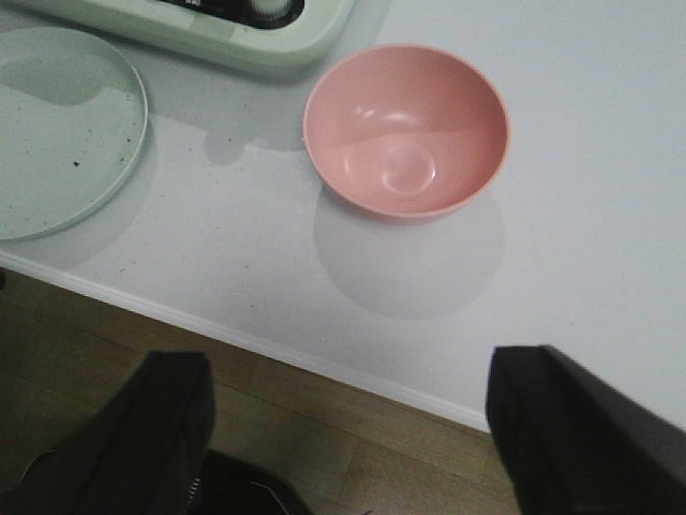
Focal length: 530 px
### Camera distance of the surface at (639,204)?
Somewhere near 0.387m.

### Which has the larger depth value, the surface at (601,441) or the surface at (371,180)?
The surface at (371,180) is farther.

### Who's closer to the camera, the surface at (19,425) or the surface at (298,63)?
That would be the surface at (298,63).

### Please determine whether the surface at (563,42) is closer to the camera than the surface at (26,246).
no

